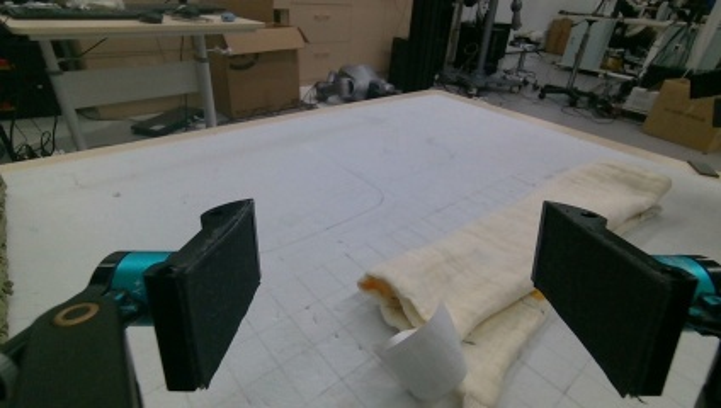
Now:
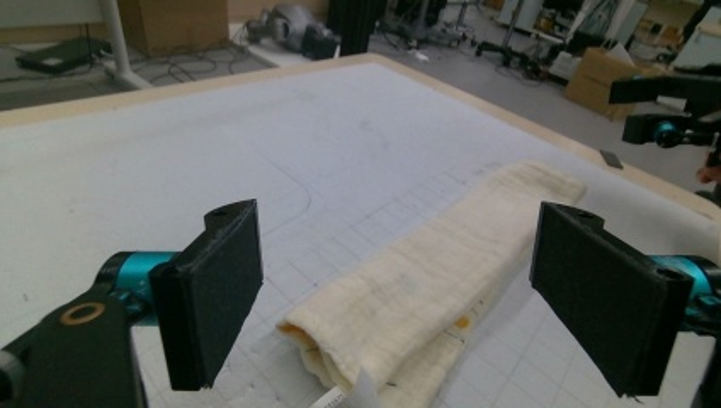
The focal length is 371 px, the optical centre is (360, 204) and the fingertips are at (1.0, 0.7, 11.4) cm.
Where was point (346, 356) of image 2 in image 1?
[424, 303]
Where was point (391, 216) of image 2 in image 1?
[462, 211]
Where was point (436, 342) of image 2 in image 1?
[513, 310]
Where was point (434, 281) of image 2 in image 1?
[508, 254]
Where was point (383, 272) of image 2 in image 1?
[456, 246]
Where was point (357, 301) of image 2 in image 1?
[433, 267]
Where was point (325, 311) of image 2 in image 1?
[404, 268]
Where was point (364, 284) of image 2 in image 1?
[439, 254]
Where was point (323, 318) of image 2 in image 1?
[402, 272]
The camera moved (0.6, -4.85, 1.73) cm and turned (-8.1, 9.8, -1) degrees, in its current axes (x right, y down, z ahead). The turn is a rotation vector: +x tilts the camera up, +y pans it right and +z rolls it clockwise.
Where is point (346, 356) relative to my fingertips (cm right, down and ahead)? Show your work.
In image 1: (424, 303)
Lens distortion: small
With the camera's turn undone = (424, 303) rotated by (8.1, -9.8, 1) degrees = (358, 248)
Shift in y = 248 − 356 = -108 px
Pixels from centre = 248 − 204 = 44 px
Depth = (focal length × move down − pixels from centre × move ahead) ÷ shift = (371 × (-4.85) − 44 × 1.73) ÷ (-108) = (-1799.35 − 76.12) ÷ (-108) = -1875.47 ÷ (-108) = 17.4 cm
Right of the camera = (x − centre x) × depth ÷ focal length = (346 − 360) × 17.4 ÷ 371 = -0.7 cm
Down from the camera = (y − centre y) × depth ÷ focal length = (356 − 204) × 17.4 ÷ 371 = 7.1 cm
Offset = (right, down, depth) − fingertips = (-0.7, 7.1, 17.4) − (1.0, 0.7, 11.4) = (-1.7, 6.4, 6.0) cm
Between the fingers? no
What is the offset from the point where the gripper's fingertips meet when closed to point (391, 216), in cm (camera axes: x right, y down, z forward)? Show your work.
In image 1: (462, 211)
Lens distortion: small
With the camera's turn undone = (462, 211) rotated by (8.1, -9.8, 1) degrees = (397, 160)
Shift in y = 160 − 216 = -56 px
Pixels from centre = 160 − 204 = -44 px
Depth = (focal length × move down − pixels from centre × move ahead) ÷ shift = (371 × (-4.85) − (-44) × 1.73) ÷ (-56) = (-1799.35 − (-76.12)) ÷ (-56) = -1723.23 ÷ (-56) = 30.8 cm
Right of the camera = (x − centre x) × depth ÷ focal length = (391 − 360) × 30.8 ÷ 371 = 2.6 cm
Down from the camera = (y − centre y) × depth ÷ focal length = (216 − 204) × 30.8 ÷ 371 = 1.0 cm
Offset = (right, down, depth) − fingertips = (2.6, 1.0, 30.8) − (1.0, 0.7, 11.4) = (1.6, 0.3, 19.4) cm
Between the fingers? no
